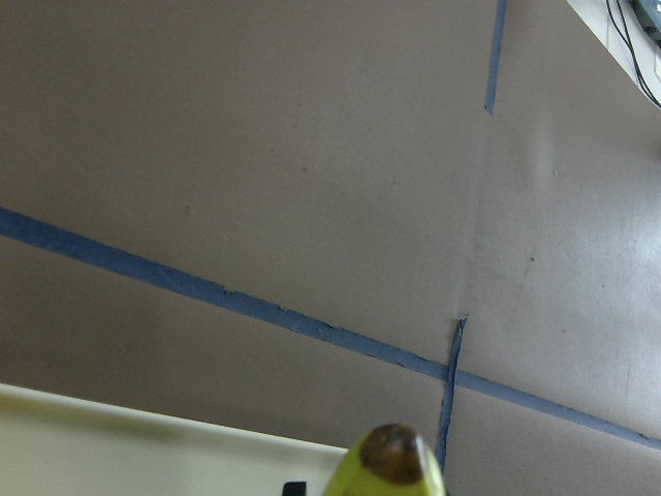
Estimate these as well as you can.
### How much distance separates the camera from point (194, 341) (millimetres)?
217 millimetres

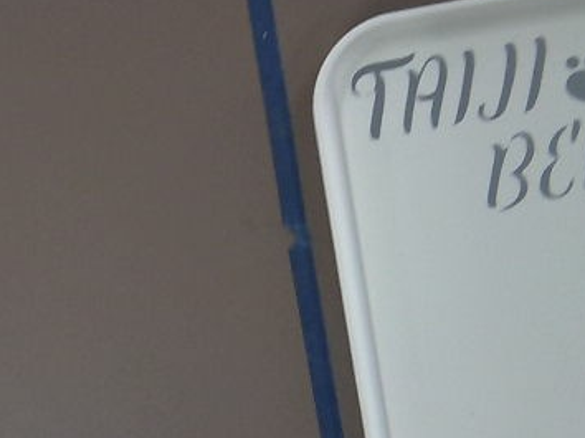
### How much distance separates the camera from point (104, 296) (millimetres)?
334 millimetres

